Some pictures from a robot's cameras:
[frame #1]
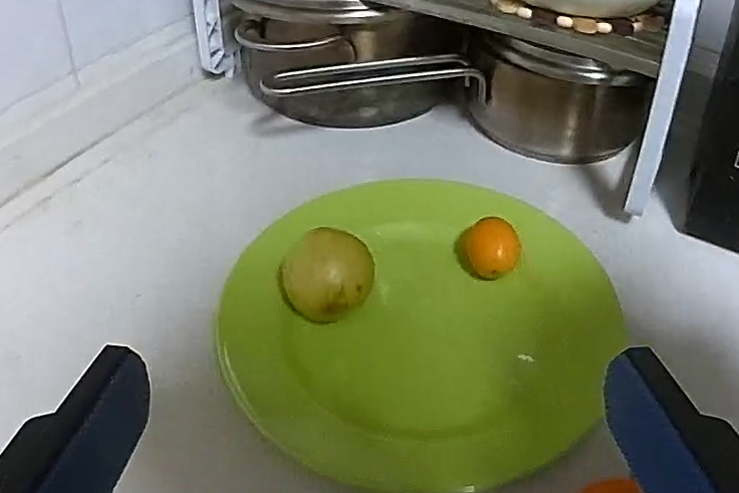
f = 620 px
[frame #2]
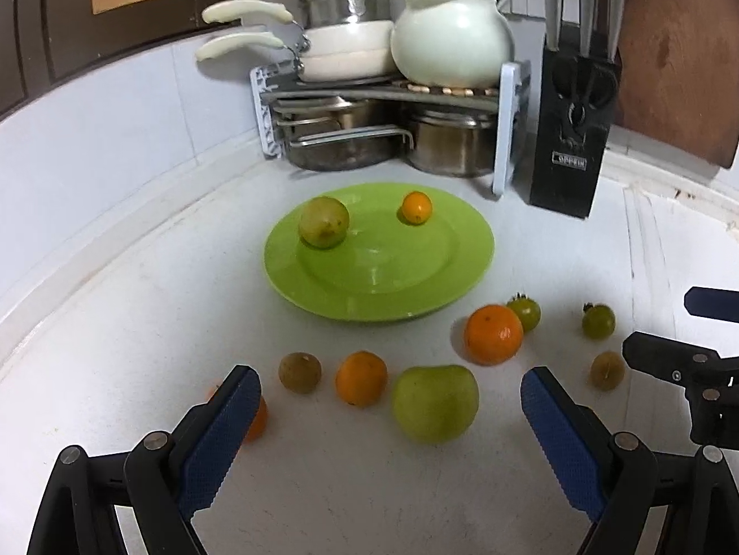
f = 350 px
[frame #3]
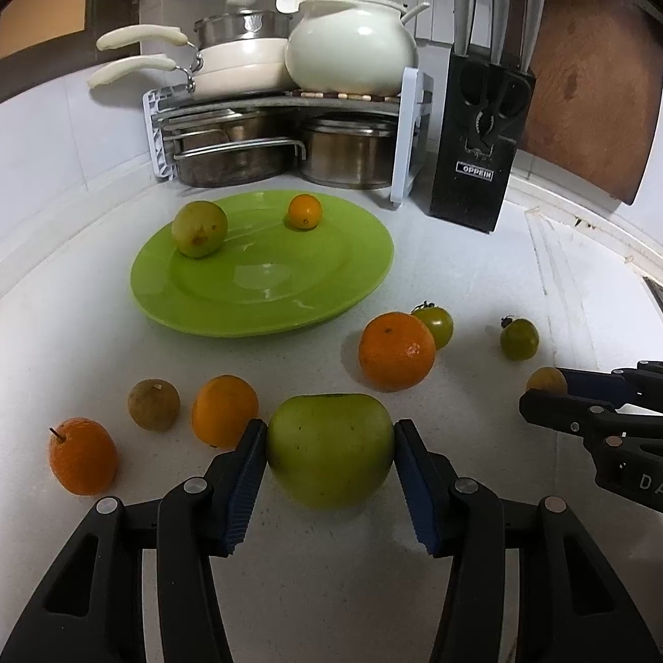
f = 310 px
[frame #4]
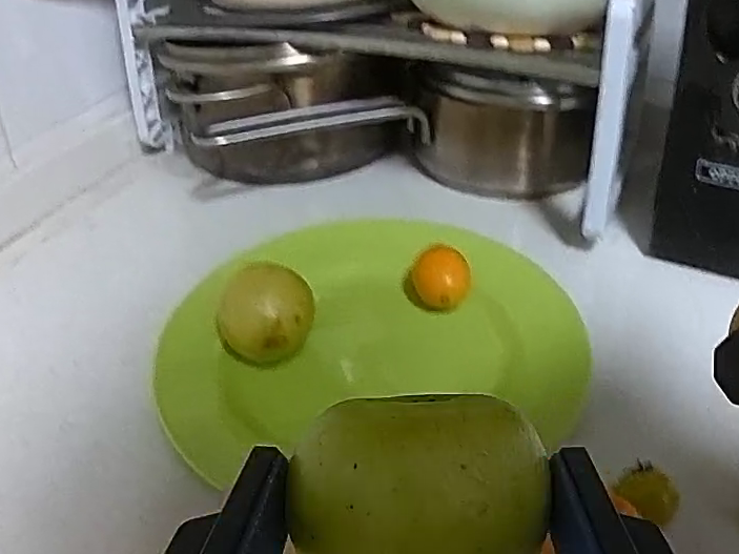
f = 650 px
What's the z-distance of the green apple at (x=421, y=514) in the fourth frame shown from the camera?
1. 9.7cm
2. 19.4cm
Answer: 1
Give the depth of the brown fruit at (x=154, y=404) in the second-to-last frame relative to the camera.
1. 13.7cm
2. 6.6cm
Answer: 1
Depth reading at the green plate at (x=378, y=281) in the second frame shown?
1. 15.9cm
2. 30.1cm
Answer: 2
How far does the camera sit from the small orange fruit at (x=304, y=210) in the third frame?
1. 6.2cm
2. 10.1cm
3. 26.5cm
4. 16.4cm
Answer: 3
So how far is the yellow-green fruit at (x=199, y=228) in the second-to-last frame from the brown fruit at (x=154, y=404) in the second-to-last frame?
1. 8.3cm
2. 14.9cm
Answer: 2
